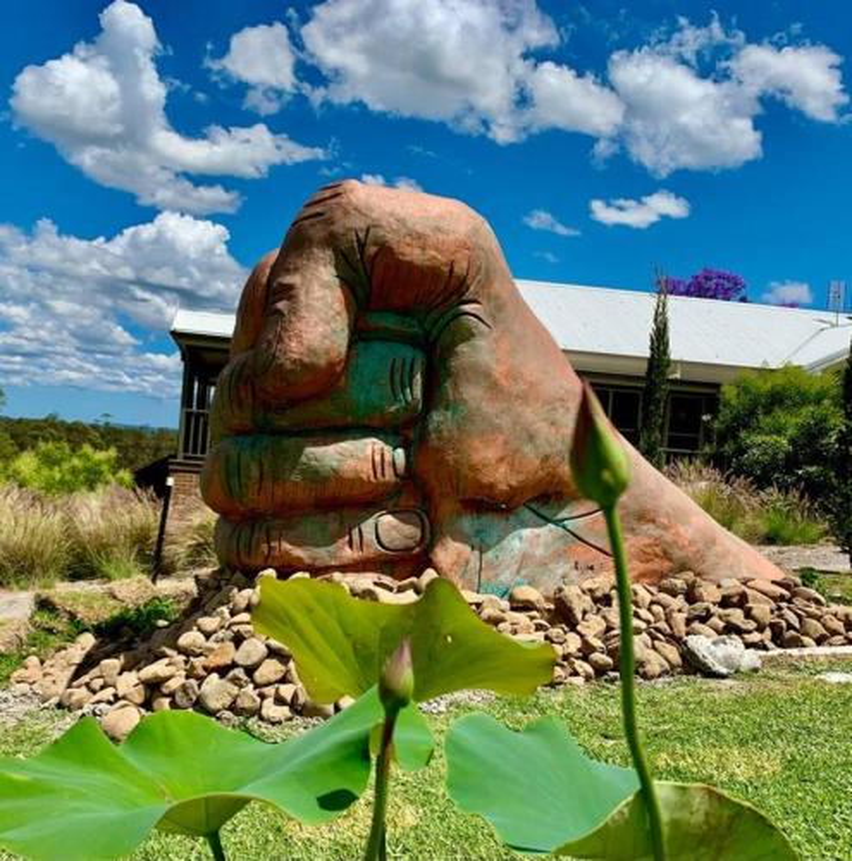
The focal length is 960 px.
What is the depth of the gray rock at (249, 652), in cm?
500.0
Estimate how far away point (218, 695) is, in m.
4.730
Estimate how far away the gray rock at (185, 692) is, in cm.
478.9
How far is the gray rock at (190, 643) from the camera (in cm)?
522.7
